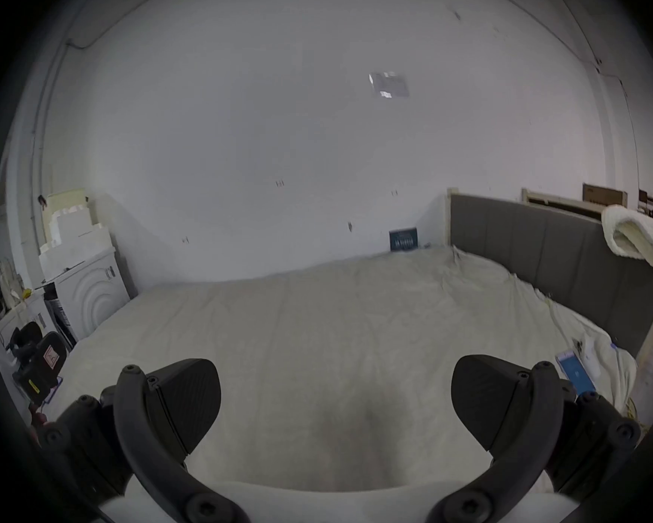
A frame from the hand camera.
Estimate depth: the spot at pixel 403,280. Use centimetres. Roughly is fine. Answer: Its depth is about 82 centimetres.
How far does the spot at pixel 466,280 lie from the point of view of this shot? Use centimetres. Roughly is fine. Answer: It's 70 centimetres away.
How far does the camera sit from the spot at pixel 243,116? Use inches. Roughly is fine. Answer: Maybe 36 inches.
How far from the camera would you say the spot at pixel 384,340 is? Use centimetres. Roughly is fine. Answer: 54 centimetres, roughly.
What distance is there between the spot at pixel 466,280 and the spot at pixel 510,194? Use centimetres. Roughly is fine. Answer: roughly 108 centimetres
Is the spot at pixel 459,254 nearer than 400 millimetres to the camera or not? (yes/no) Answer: no
